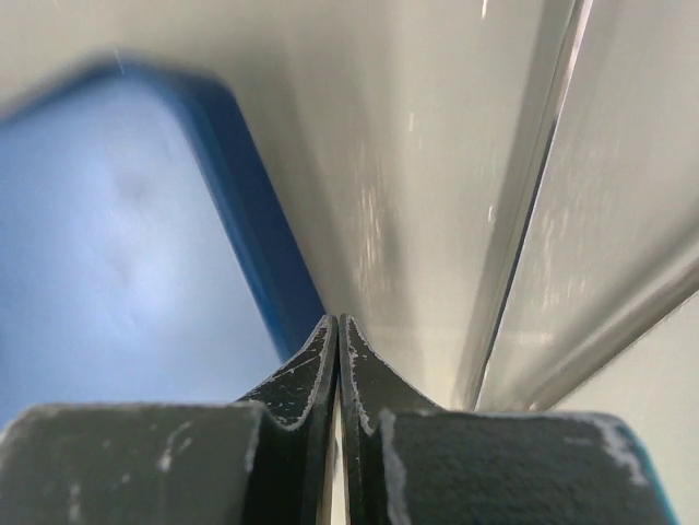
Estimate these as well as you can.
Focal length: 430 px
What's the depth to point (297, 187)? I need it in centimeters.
approximately 20.6 cm
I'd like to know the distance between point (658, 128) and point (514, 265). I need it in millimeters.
approximately 77 mm
